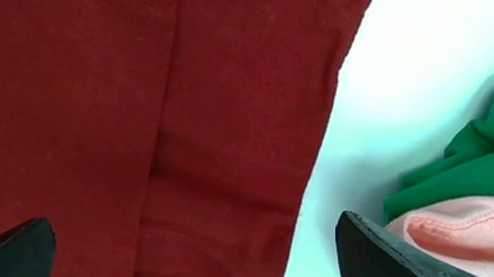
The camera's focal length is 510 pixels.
The approach depth from the fingertips to the red cloth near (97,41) is about 0.089 meters.
In the left-right direction, the red cloth is displaced from the claw by 0.041 meters to the left.
Along where the gripper points, the separation between its tips and the green fabric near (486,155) is 0.079 meters.
